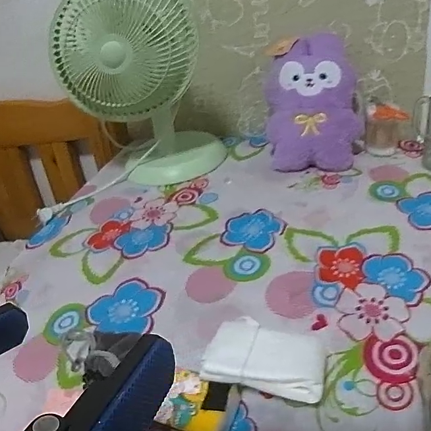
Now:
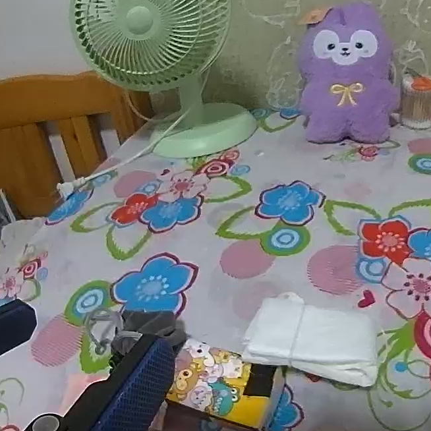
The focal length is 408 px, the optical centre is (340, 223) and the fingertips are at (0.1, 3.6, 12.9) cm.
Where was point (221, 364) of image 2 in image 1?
[182, 381]
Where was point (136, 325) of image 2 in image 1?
[107, 345]
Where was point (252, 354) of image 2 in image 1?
[207, 372]
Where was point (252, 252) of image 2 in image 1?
[215, 278]
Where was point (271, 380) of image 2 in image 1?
[226, 396]
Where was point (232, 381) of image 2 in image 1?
[191, 396]
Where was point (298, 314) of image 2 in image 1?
[251, 336]
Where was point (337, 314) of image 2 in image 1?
[287, 336]
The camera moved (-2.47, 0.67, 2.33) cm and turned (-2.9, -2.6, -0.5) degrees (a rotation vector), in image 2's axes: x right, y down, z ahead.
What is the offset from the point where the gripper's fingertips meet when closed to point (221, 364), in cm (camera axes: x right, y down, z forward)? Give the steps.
Same point in image 1: (182, 381)
Lens distortion: too large to triangulate
Estimated depth ≈ 25.5 cm
Right of the camera ≈ -8.0 cm
Down from the camera ≈ 9.5 cm
From the fingertips = (right, down, depth) − fingertips = (-8.0, 9.5, 25.5) − (0.1, 3.6, 12.9) = (-8.1, 5.9, 12.6) cm
Would closing now pinch that exact spot? no
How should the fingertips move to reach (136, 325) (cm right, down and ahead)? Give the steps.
Same point in image 1: (107, 345)
Lens distortion: too large to triangulate
Estimated depth ≈ 26.8 cm
Right of the camera ≈ -15.1 cm
Down from the camera ≈ 7.6 cm
From the fingertips = (right, down, depth) − fingertips = (-15.1, 7.6, 26.8) − (0.1, 3.6, 12.9) = (-15.2, 4.0, 13.9) cm
Would closing now pinch that exact spot? no
